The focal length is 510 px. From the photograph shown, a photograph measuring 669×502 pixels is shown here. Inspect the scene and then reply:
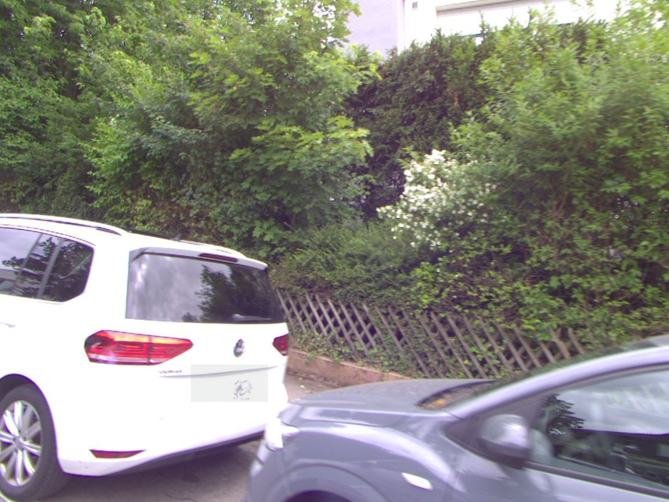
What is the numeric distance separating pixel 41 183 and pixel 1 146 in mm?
932

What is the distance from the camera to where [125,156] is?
8.85 meters

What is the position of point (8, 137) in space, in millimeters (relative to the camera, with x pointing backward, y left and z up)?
(-11122, 6529, 2172)

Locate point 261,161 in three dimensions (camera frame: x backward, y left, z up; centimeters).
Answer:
(-699, 94, 114)

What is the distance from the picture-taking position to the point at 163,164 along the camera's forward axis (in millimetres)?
8901

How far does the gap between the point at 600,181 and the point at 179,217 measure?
716 cm

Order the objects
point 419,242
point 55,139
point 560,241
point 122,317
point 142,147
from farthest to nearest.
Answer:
point 55,139 → point 142,147 → point 419,242 → point 560,241 → point 122,317

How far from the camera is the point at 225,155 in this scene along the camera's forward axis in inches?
299

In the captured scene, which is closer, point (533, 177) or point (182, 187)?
point (533, 177)

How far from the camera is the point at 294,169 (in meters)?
6.79

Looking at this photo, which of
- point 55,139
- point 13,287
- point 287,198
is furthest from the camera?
point 55,139

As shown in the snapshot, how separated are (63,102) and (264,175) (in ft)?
17.3

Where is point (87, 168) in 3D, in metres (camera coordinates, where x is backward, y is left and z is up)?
(-10.22, 4.62, 1.47)

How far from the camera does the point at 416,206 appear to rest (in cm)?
570

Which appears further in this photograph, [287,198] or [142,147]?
[142,147]

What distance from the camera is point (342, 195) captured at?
23.5 ft

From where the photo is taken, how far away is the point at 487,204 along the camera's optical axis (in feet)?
17.7

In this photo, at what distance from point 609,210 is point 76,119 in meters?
11.0

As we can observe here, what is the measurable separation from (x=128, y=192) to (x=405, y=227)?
5.50 meters

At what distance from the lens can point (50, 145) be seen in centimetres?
1076

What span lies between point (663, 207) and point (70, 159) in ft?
33.1

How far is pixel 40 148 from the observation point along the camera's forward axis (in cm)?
1107

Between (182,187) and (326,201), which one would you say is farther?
(182,187)
